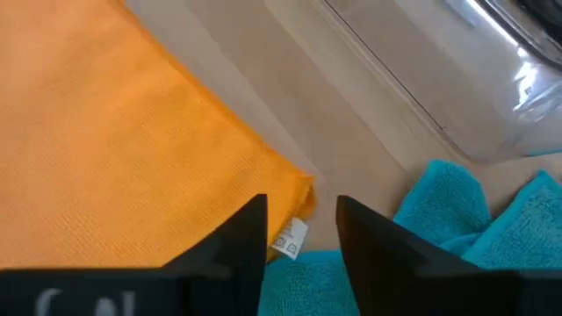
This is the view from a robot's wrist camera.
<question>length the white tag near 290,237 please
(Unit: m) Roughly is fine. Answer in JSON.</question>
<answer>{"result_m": 0.02}</answer>
